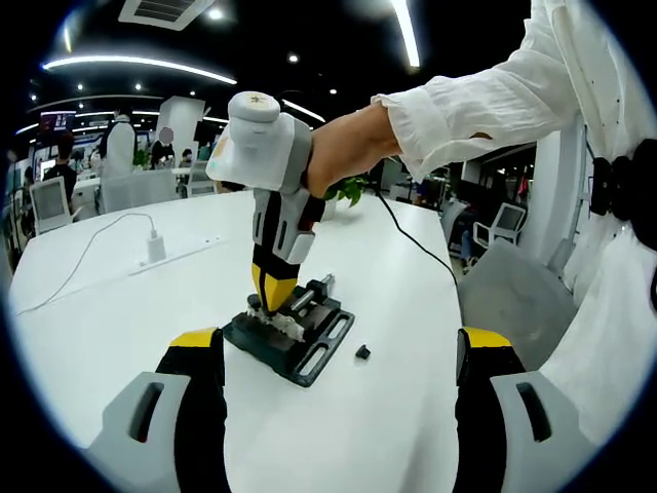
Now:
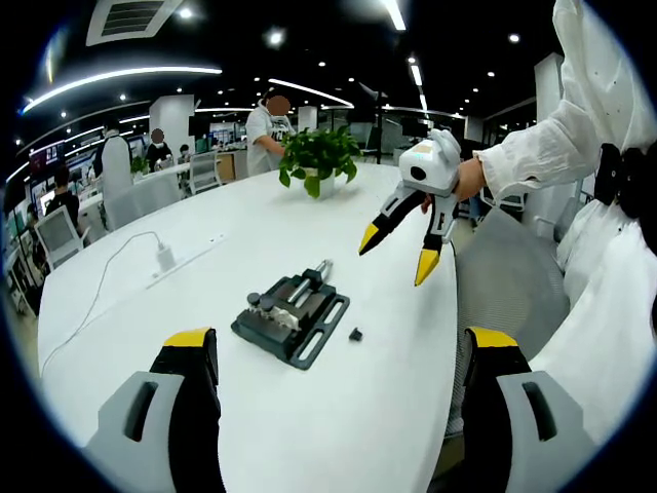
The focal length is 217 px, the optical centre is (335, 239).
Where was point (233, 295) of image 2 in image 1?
[226, 298]
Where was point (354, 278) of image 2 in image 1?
[359, 297]
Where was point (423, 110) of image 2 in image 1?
hidden
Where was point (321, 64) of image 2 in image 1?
[332, 91]
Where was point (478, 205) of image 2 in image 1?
[470, 247]
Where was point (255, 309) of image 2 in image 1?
[253, 313]
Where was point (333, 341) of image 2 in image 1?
[337, 358]
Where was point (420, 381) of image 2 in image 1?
[432, 403]
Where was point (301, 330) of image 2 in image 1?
[304, 342]
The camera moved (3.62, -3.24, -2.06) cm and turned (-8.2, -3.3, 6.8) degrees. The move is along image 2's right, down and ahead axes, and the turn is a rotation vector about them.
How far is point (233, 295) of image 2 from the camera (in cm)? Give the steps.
Match in image 1: (226, 298)
Lens distortion: too large to triangulate
Estimated depth ~ 35.4 cm
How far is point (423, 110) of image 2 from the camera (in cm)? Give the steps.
Match in image 1: hidden, so can't triangulate
Estimated depth ~ 481.8 cm
